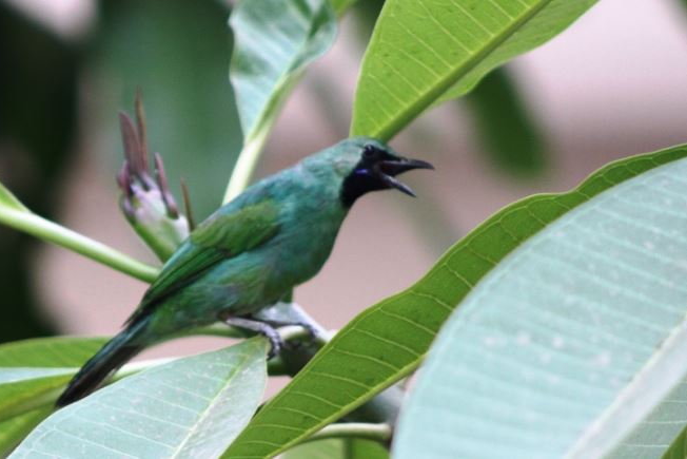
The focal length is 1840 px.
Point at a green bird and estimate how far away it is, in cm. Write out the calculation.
Position in the image: (253, 251)
Edge pixels: (57, 400), (389, 150)
Size in the image = sqrt((389 - 57)^2 + (400 - 150)^2) = 416 px
Physical size: about 16.5 cm
Depth = focal length * physical size / size in the image = 1840 * 16.5 / 416 = 73.0 cm
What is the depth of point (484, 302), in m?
0.429
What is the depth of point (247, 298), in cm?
71.4
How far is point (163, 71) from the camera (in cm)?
97.3
